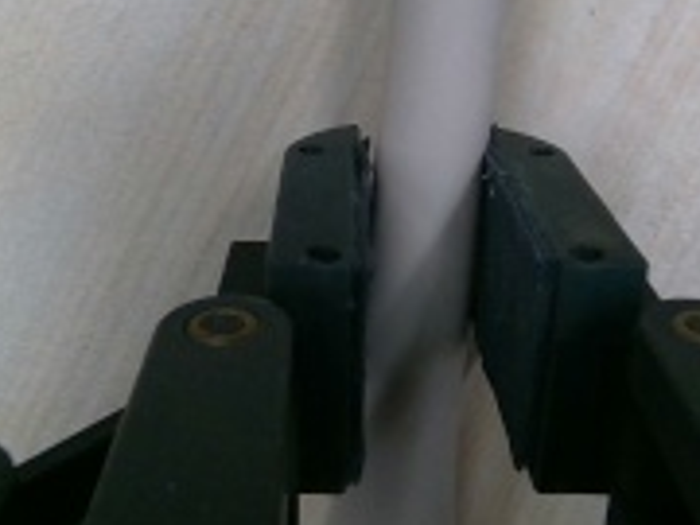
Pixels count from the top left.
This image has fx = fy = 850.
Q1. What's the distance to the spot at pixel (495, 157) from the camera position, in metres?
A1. 0.094 m.

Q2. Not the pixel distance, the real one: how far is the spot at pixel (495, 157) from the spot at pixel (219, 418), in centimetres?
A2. 4.6 cm.

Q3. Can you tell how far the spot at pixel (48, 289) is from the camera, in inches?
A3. 4.7 in.

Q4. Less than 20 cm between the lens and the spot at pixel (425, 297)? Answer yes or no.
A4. Yes.

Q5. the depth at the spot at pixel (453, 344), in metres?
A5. 0.097 m.

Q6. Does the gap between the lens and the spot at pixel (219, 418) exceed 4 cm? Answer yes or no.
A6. Yes.

